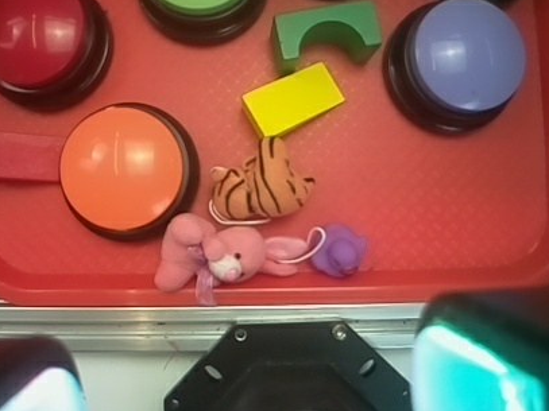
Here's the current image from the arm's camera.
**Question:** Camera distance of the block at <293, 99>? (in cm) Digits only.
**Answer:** 27.5

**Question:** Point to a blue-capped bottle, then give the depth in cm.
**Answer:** no blue-capped bottle visible

